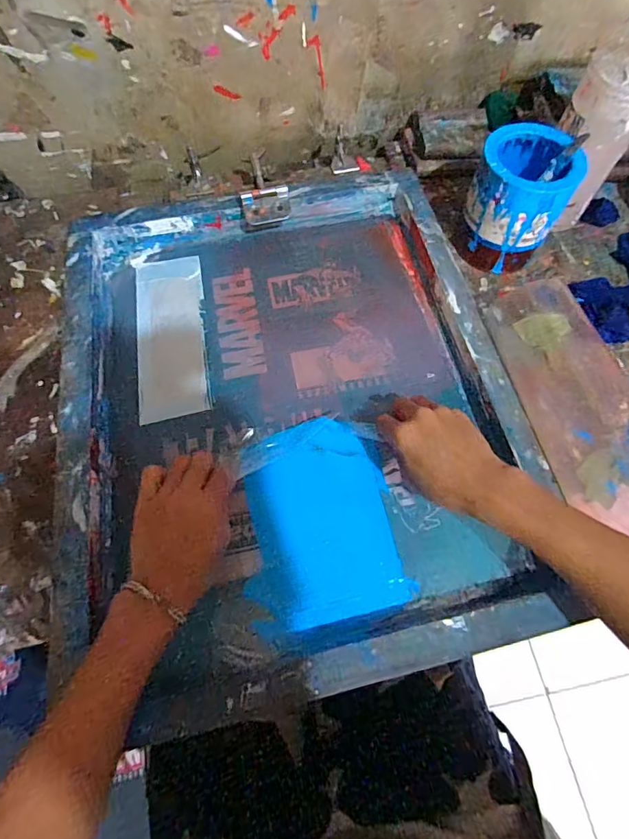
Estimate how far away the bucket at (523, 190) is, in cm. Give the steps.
Edges: (545, 124), (495, 274)
Physical size ≈ 19.3 cm
Apparent size = √((545 - 495)² + (274 - 124)²) = 158 px
Focal length ≈ 470 px
Distance from the camera = focal length · physical size / apparent size = 470 · 19.3 / 158 = 57.4 cm
